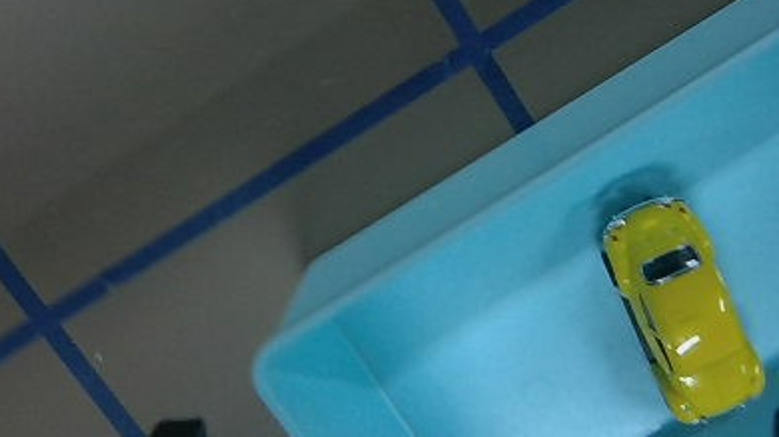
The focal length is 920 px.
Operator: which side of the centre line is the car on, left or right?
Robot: right
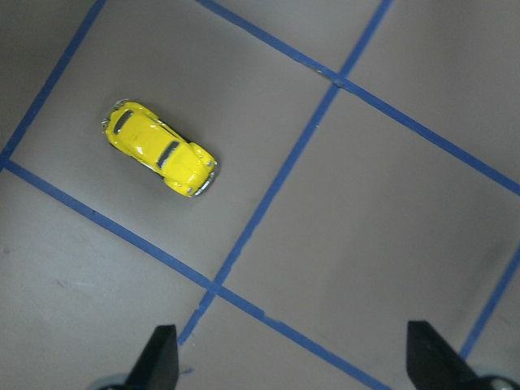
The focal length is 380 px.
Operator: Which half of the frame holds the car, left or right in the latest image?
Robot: left
